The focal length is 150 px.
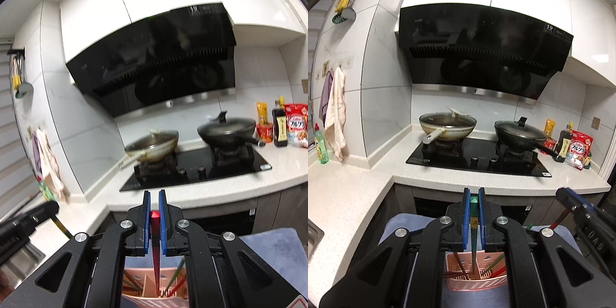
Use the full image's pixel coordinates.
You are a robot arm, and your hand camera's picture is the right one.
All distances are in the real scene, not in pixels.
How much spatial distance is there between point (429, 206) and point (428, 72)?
0.791 meters

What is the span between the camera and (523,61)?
64.5 centimetres

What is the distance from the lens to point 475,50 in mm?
636

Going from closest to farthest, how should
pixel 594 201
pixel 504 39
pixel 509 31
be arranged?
1. pixel 509 31
2. pixel 504 39
3. pixel 594 201

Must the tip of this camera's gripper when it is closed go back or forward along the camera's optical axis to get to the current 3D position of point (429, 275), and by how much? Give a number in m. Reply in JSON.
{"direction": "back", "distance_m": 0.092}

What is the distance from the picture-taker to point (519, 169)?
72.5 centimetres

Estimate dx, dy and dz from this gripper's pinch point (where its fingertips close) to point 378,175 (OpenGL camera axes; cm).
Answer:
(-37.9, -6.1, -42.6)

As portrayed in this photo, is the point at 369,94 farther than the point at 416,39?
No

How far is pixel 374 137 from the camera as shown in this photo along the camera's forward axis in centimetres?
62.0

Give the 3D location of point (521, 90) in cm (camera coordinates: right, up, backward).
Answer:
(39.0, 42.8, -85.5)

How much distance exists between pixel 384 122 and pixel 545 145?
1056 millimetres

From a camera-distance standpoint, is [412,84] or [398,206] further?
[412,84]

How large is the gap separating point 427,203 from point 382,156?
345 mm

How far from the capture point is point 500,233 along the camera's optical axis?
66 mm

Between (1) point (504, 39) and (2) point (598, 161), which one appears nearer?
(1) point (504, 39)

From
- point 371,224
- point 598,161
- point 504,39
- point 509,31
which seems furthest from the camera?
point 598,161

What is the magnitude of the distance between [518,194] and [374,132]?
0.739 m

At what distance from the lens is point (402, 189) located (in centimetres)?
62.6

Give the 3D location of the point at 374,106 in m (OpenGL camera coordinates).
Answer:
(-0.416, 0.219, -0.568)

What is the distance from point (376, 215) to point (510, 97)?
1025 mm

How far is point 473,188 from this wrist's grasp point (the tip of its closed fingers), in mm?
471

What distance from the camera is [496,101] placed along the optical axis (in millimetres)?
994

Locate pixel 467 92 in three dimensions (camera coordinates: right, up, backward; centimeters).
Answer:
(3.1, 43.9, -98.1)

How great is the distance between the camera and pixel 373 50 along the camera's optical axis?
0.421 m

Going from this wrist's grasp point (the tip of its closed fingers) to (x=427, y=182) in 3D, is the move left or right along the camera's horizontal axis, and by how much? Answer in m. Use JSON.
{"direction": "left", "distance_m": 0.155}

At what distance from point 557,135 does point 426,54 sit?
1.194 metres

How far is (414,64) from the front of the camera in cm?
76.0
